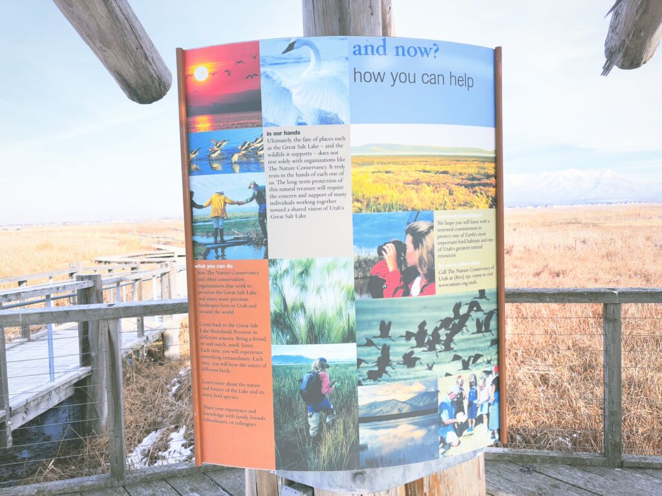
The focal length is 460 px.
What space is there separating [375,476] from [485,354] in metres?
0.47

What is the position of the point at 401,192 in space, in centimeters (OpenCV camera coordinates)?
(18, -14, 119)

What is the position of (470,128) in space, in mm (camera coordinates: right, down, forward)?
(383, -328, 1271)

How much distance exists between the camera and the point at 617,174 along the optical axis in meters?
18.2

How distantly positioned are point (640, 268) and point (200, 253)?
452 inches

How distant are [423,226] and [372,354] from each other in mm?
356

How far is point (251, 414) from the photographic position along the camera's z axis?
48.6 inches

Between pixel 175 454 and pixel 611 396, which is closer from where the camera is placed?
pixel 611 396

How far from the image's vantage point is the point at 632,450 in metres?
3.14

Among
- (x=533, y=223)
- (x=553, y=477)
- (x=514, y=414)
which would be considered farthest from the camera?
(x=533, y=223)

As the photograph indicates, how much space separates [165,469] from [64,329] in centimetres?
639

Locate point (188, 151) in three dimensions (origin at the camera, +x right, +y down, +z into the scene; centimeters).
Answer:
(-38, -26, 123)

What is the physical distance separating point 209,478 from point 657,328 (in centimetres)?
498

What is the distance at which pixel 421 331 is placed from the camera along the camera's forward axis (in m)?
1.22

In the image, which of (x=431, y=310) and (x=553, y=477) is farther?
(x=553, y=477)

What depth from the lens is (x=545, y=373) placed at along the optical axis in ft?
14.1

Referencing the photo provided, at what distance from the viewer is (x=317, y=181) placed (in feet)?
3.84

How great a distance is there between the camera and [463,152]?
126cm

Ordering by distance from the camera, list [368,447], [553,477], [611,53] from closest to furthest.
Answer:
[368,447] → [611,53] → [553,477]

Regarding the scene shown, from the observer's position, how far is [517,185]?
724 inches

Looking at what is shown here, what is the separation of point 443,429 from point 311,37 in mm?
1087

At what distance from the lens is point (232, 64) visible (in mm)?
1185

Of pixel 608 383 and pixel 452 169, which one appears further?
pixel 608 383
